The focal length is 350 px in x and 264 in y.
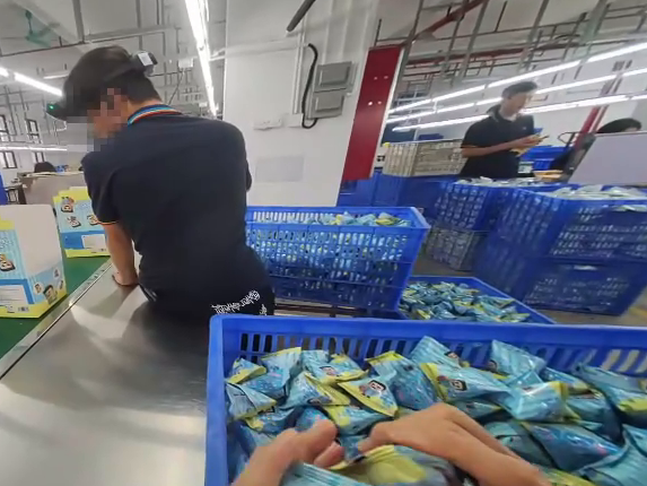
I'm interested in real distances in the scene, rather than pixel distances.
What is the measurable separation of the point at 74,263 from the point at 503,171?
3281 millimetres

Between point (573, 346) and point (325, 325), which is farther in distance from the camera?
point (573, 346)

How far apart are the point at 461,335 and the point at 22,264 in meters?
0.839

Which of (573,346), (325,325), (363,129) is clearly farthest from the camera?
(363,129)

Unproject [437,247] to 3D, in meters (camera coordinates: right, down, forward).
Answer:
(0.773, 0.071, 3.610)

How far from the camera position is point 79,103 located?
2.222ft

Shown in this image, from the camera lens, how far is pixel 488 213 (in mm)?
3210

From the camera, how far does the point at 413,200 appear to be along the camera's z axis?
12.566 feet

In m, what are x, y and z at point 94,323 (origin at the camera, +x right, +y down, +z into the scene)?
(-0.586, 0.300, 0.847)

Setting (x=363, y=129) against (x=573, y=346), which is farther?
(x=363, y=129)

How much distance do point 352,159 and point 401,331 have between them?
2163 mm

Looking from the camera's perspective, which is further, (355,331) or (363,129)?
(363,129)

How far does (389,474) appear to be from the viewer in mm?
198

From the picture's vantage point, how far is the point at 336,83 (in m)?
2.292

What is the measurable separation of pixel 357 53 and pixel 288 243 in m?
1.569

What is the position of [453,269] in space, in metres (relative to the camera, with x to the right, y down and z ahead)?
(0.821, 0.282, 3.383)

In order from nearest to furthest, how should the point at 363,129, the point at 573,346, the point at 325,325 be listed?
1. the point at 325,325
2. the point at 573,346
3. the point at 363,129

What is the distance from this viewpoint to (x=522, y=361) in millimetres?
675

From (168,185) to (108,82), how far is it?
12.39 inches

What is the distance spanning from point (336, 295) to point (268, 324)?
2.822 ft

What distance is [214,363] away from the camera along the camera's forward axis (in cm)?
44.0

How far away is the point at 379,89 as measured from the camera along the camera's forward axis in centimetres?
249.8

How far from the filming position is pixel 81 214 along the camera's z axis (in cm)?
114.8
